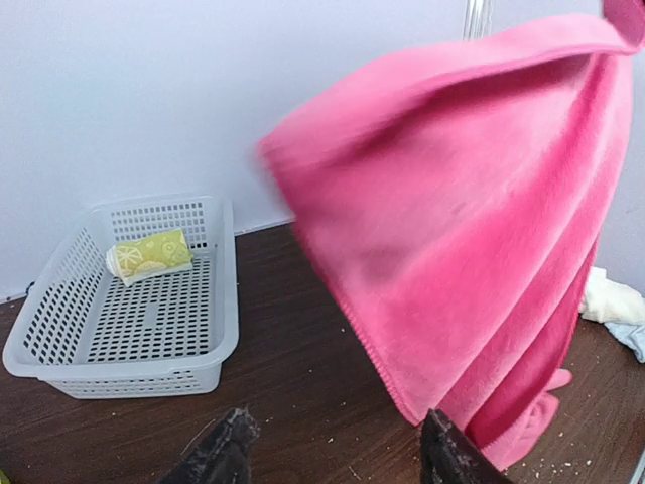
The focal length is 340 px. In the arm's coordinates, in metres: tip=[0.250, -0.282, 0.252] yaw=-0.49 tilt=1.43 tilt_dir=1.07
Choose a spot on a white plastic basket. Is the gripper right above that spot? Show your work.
White plastic basket: pixel (95, 337)
Where the gripper would land: below the picture
Gap right in the picture ≈ -0.310 m
Gap up in the picture ≈ 0.204 m
Picture right, in the arm's axes = (cos(yaw), sin(yaw)) = (cos(-0.49), sin(-0.49)) = (0.882, -0.471)
Picture up, in the arm's axes = (-sin(yaw), cos(yaw)) = (0.471, 0.882)
Move = gap right * picture right + gap up * picture up = -0.310 * (0.882, -0.471) + 0.204 * (0.471, 0.882) = (-0.177, 0.326) m
Goal = tip + move = (0.250, -0.282) + (-0.177, 0.326) = (0.073, 0.044) m
Distance to move = sqrt((-0.177)^2 + 0.326^2) = 0.371 m
Lined up (within 0.02 m)? 0.371 >= 0.02, so no
